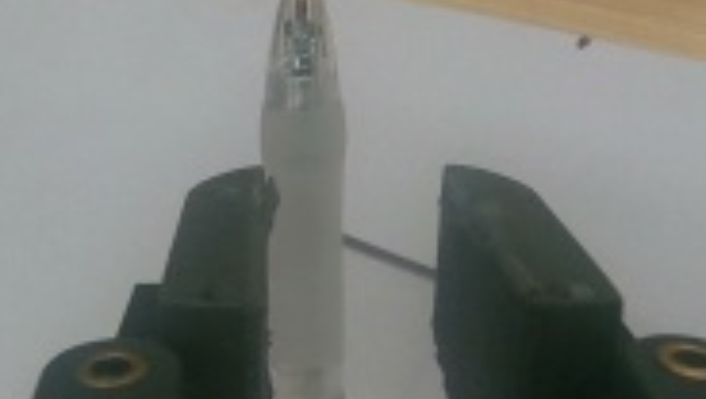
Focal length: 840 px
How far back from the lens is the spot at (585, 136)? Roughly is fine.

0.27 m

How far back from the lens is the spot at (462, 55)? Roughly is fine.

0.30 m

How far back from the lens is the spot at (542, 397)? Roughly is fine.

0.08 m

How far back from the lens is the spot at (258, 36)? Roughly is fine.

0.32 m

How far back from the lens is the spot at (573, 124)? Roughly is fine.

0.27 m

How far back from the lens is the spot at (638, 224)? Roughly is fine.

0.25 m

